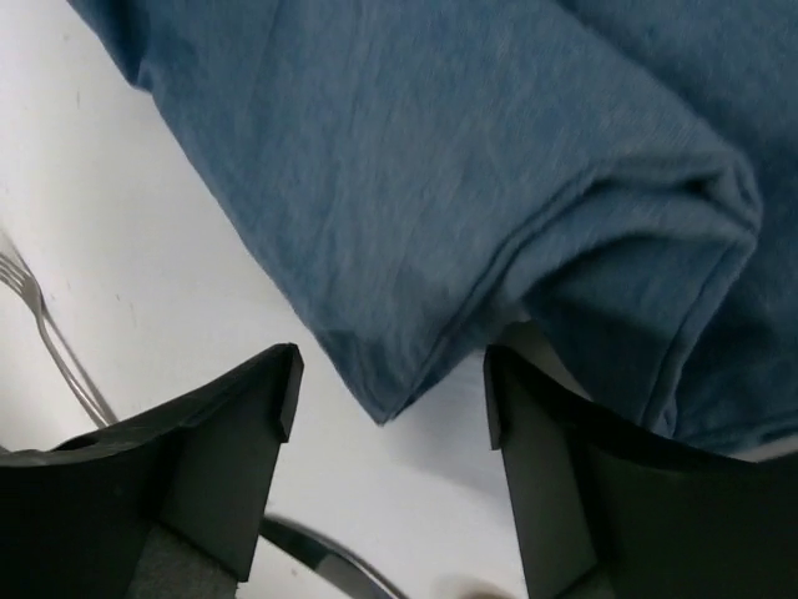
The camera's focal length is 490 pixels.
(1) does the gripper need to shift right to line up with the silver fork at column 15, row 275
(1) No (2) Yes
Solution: 1
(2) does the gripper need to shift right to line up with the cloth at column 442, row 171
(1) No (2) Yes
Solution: 2
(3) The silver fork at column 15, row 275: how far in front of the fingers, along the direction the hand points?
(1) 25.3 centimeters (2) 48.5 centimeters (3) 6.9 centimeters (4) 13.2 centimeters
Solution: 4
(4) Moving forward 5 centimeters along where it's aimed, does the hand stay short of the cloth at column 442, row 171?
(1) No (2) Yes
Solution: 1
